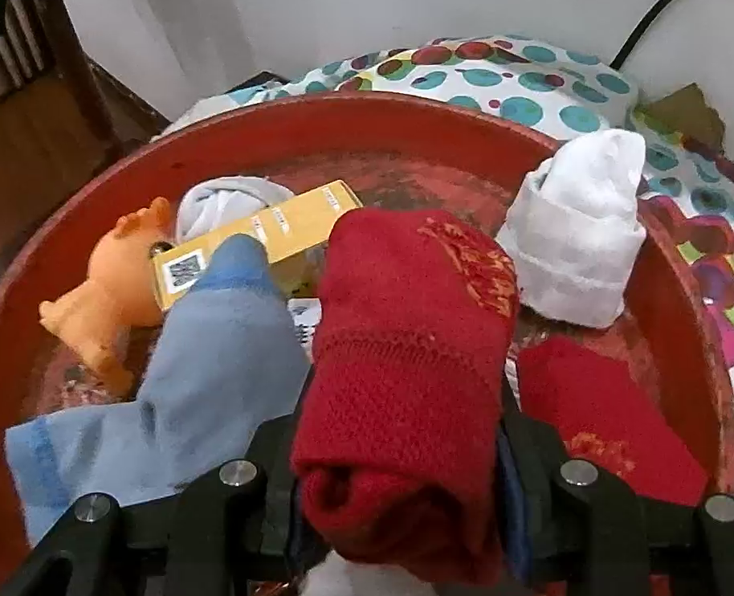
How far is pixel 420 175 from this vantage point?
269 mm

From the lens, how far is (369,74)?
32.2 cm

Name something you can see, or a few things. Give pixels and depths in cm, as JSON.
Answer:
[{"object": "round red tray", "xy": [709, 353], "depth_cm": 15.1}, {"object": "folded red knit sock", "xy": [413, 351], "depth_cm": 8.8}, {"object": "rolled white sock", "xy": [581, 232], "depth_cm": 17.7}]

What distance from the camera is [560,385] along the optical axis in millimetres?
153

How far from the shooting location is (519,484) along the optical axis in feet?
0.255

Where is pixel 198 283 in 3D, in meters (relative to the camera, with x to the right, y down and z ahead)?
(-0.053, -0.004, 0.151)

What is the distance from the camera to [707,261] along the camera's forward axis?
215mm

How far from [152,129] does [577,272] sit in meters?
1.362

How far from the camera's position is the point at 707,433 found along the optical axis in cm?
13.9

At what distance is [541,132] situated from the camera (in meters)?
0.251

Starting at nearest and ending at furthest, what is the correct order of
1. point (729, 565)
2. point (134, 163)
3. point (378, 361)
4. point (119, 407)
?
point (729, 565) < point (378, 361) < point (119, 407) < point (134, 163)

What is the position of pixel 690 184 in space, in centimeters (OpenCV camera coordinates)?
(19.3, -6.5, 24.6)

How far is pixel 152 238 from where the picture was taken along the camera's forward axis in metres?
0.199

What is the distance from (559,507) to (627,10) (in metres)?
0.322

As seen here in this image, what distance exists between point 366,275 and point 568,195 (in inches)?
4.32

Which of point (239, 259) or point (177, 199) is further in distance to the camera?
point (177, 199)

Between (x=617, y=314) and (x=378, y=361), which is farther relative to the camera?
(x=617, y=314)

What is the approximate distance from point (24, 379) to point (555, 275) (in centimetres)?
25.5
